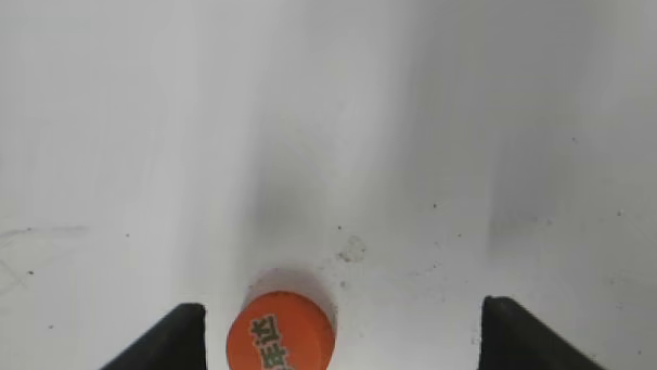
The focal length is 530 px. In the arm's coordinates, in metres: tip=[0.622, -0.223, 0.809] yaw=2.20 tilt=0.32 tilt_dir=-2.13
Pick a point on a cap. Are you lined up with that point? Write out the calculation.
Cap: pixel (280, 346)
Going straight down, the gripper lands at: (355, 304)
Gap right in the picture ≈ -0.021 m
Gap up in the picture ≈ -0.012 m
Picture right, in the arm's axes = (cos(yaw), sin(yaw)) = (cos(2.20), sin(2.20)) = (-0.589, 0.808)
Picture up, in the arm's axes = (-sin(yaw), cos(yaw)) = (-0.808, -0.589)
Move = gap right · picture right + gap up · picture up = -0.021 · (-0.589, 0.808) + (-0.012) · (-0.808, -0.589) = (0.022, -0.010) m
Target = tip + move = (0.622, -0.223) + (0.022, -0.010) = (0.644, -0.233) m
Distance to move = √(0.022² + (-0.010)²) = 0.024 m
Lined up (within 0.02 m)? 0.024 ≥ 0.02, so no
